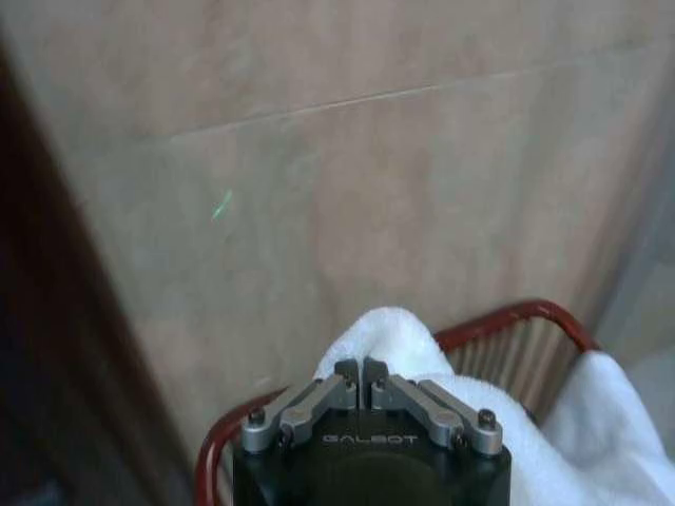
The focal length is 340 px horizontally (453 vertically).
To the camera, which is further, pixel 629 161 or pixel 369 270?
pixel 629 161

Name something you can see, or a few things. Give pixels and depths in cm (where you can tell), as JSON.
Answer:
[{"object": "white used towel", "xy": [397, 337]}, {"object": "beige tiled wall", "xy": [316, 191]}, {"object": "hamper", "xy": [506, 317], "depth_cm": 34.8}]

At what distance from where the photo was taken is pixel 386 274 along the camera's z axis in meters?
0.299

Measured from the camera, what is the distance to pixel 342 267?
0.937 ft

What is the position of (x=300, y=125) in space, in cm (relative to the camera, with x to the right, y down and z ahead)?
(-2.9, -6.5, 22.8)

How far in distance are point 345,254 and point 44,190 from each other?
19.2 centimetres

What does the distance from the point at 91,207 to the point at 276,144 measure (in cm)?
11.3

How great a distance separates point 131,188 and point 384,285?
196mm

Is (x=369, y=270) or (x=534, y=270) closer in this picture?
(x=369, y=270)

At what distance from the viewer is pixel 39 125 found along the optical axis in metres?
0.170

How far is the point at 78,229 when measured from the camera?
0.199 meters

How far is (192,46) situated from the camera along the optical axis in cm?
18.7

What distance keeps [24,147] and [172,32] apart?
0.086 meters

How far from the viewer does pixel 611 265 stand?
396mm

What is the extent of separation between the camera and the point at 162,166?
207 millimetres

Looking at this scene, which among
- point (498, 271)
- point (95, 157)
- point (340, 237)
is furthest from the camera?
point (498, 271)

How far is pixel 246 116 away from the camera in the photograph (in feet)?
0.698

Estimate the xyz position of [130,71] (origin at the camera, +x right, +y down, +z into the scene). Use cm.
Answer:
(-11.4, -7.4, 18.1)
